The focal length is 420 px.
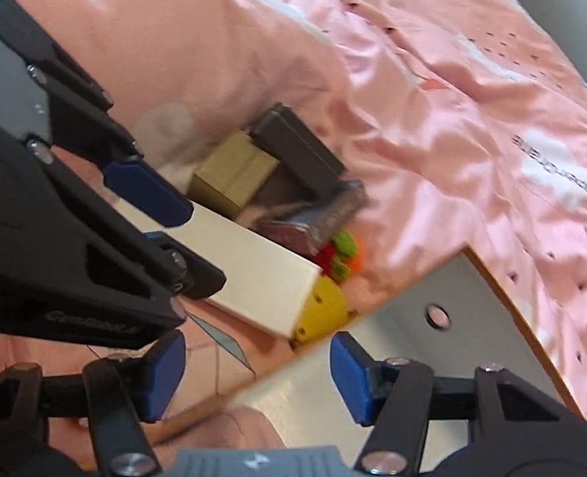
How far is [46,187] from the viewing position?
8.8 cm

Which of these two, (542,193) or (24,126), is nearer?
(24,126)

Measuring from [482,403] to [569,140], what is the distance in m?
0.67

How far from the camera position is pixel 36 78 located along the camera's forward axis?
0.365 feet

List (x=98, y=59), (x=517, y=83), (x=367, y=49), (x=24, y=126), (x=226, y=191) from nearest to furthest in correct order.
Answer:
1. (x=24, y=126)
2. (x=98, y=59)
3. (x=226, y=191)
4. (x=367, y=49)
5. (x=517, y=83)

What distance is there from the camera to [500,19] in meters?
0.83

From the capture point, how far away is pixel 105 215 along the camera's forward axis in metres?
0.11

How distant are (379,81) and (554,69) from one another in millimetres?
699

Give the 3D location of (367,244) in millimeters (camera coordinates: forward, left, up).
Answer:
(374, -65, -5)

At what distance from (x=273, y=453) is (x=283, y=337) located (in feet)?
0.78

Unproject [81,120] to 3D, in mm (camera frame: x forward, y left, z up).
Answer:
(137, 75, 43)

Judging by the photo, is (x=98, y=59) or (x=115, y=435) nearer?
(x=115, y=435)

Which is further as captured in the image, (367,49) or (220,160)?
(367,49)

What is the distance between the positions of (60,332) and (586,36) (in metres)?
2.03

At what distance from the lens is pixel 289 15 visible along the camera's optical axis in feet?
1.23

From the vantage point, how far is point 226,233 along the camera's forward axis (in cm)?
30.2

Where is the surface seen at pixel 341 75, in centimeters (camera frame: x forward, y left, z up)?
(42.2, -5.1, 16.7)

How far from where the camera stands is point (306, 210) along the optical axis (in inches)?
13.05

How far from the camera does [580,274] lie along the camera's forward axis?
472 millimetres

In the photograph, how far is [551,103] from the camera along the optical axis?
23.55 inches

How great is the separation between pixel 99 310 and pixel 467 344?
0.30 meters

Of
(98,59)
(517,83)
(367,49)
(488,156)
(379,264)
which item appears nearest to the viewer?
(98,59)

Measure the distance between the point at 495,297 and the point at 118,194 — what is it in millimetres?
249
